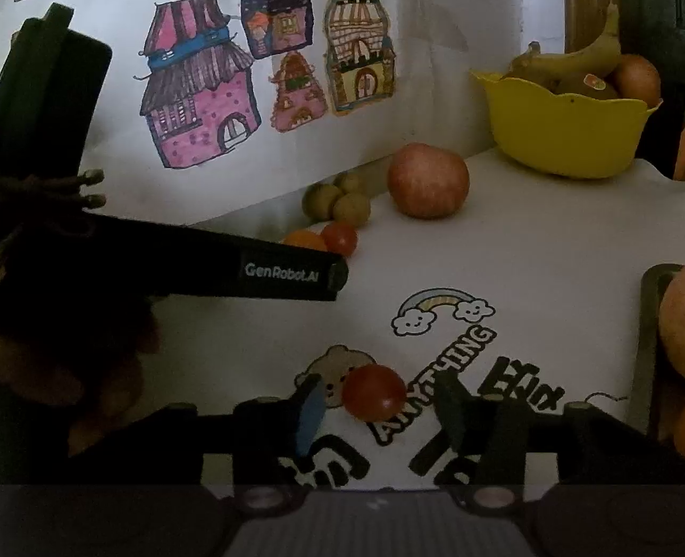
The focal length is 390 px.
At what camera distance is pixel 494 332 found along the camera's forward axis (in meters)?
0.192

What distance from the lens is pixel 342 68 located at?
0.277 metres

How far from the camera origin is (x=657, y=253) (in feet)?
0.760

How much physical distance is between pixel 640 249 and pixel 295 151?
273 mm

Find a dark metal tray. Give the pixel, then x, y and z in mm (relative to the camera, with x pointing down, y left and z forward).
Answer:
[651, 291], at (7, -185, 184)

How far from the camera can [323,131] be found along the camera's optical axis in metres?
0.287

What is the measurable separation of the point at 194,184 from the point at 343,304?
0.123 metres

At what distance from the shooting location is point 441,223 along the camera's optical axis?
29.6 centimetres

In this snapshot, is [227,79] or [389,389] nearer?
[389,389]

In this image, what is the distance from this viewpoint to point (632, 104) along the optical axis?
25.1 cm

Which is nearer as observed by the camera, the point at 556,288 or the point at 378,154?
the point at 556,288

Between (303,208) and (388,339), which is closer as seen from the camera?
(388,339)

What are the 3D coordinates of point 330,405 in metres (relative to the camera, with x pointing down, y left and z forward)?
(0.055, 0.006, 0.166)

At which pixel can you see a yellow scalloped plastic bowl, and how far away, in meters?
(560, 131), 0.306 meters

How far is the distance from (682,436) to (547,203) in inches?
9.86

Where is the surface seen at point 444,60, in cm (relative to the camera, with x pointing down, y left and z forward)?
(-22.8, -10.2, 35.5)

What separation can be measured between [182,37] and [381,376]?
223 millimetres

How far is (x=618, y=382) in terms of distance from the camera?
0.149m

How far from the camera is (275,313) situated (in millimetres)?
224
